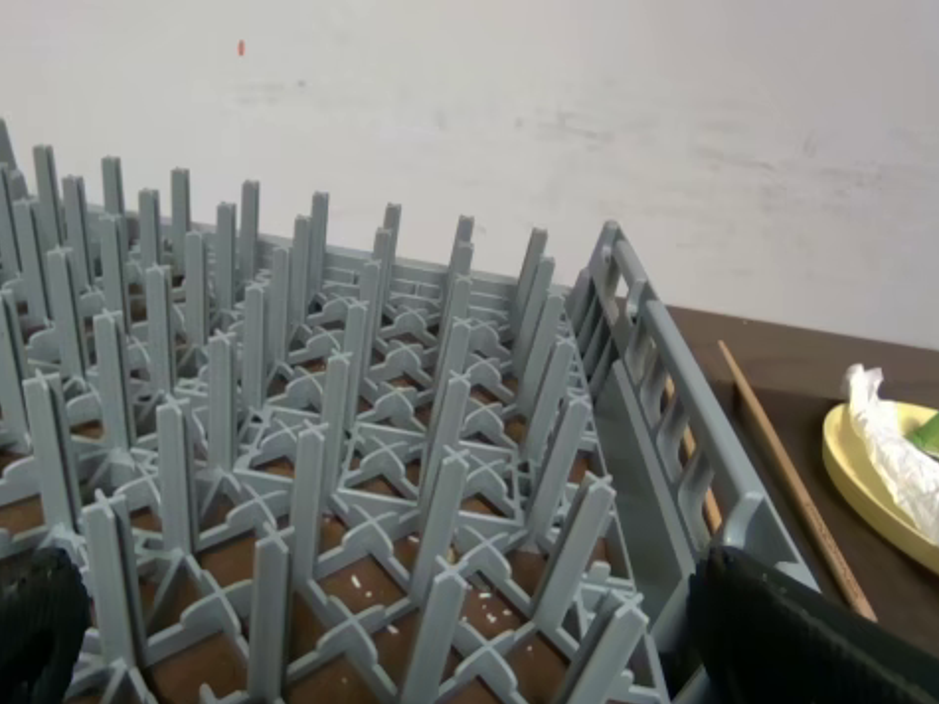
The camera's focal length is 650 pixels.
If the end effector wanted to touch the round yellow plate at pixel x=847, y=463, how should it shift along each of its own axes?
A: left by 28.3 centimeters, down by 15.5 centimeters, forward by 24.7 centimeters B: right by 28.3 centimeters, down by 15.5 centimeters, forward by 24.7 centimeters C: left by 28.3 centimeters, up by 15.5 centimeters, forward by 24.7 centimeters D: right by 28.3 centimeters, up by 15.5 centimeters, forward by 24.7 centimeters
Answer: B
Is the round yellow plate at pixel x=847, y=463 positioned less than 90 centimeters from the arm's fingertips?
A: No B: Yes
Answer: B
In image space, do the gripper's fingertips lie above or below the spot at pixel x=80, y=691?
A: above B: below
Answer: A
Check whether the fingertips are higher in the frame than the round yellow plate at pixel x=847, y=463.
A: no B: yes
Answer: A
